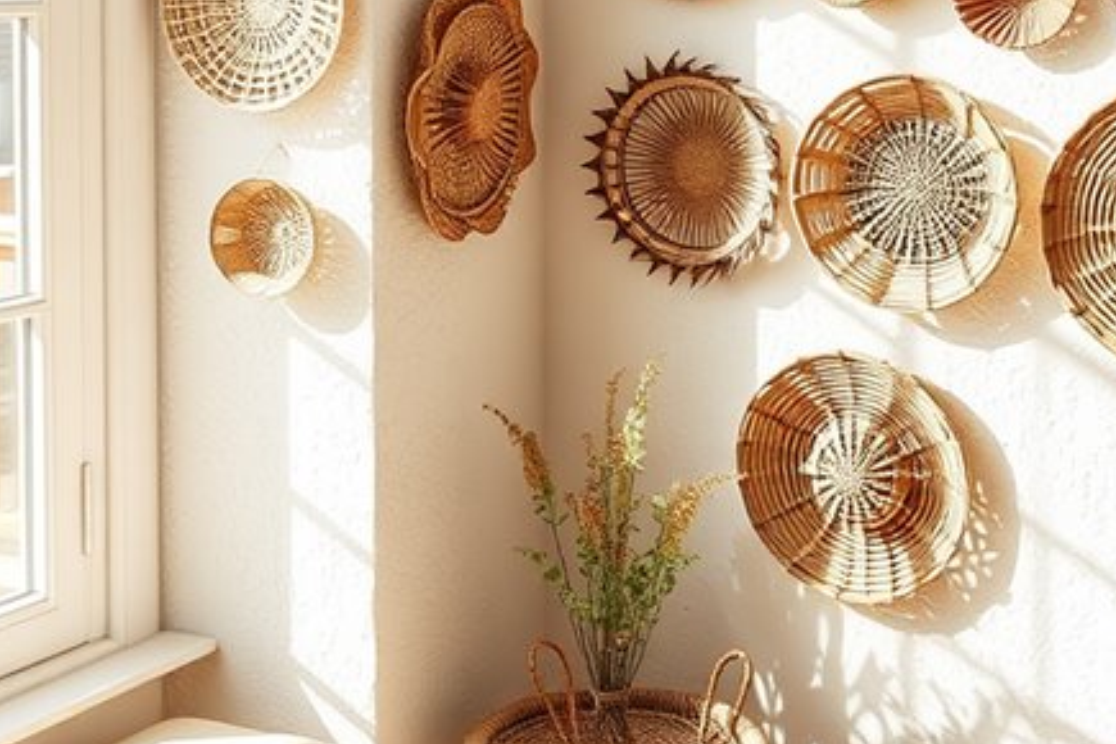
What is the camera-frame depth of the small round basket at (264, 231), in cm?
276.2
